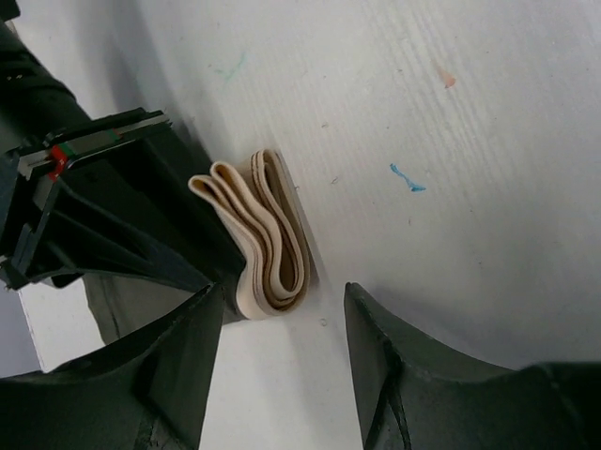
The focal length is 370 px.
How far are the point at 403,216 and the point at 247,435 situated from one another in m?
0.179

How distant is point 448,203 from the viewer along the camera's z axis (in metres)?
0.130

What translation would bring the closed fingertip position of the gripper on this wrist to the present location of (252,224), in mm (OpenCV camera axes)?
(-16, -26, 12)

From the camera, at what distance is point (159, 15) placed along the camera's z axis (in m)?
0.215

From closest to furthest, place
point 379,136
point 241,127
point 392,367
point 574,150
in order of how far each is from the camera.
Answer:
point 392,367 → point 574,150 → point 379,136 → point 241,127

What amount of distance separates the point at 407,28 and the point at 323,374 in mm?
156

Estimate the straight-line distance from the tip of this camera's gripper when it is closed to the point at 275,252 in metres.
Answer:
0.020

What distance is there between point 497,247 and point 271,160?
103mm

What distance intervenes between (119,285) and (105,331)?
49 millimetres

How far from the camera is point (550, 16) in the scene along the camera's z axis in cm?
10.4

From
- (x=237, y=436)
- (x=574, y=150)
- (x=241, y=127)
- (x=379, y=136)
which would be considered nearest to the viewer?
(x=574, y=150)

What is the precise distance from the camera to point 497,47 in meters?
0.113

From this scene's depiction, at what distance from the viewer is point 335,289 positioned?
0.168m

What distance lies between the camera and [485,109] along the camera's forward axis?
11.8 cm

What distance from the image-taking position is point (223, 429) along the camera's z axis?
0.812ft

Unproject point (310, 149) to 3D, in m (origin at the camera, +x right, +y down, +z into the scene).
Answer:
(0.002, -0.035, 0.164)

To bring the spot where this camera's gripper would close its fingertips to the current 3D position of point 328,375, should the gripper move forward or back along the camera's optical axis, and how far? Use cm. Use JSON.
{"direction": "forward", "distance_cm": 3.2}

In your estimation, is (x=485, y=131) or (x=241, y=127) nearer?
(x=485, y=131)

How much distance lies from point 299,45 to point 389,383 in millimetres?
140

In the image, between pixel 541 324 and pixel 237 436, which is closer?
pixel 541 324

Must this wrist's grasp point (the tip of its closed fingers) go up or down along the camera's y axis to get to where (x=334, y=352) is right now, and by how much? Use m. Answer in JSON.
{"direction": "down", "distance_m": 0.035}

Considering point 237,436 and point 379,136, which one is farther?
point 237,436

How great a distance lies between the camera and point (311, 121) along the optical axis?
161mm

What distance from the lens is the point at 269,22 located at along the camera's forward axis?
0.166 metres

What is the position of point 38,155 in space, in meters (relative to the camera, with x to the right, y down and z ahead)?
(-0.112, -0.030, 0.151)

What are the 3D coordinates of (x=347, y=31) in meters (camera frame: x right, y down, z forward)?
(0.016, -0.077, 0.143)

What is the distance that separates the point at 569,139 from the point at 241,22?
149mm
